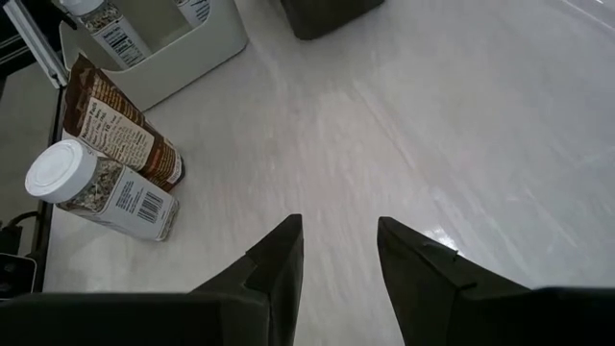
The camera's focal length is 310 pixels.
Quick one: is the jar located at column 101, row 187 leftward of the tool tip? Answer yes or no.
Yes.
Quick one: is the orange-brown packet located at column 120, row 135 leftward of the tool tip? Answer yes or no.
Yes.
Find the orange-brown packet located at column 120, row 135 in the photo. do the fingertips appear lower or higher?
Lower.
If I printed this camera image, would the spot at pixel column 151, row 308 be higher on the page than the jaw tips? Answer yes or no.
No.
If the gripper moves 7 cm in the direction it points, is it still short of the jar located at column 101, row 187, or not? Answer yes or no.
Yes.
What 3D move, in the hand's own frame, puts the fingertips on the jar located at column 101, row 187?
Left: 16.1 cm, down: 3.1 cm, forward: 10.7 cm.
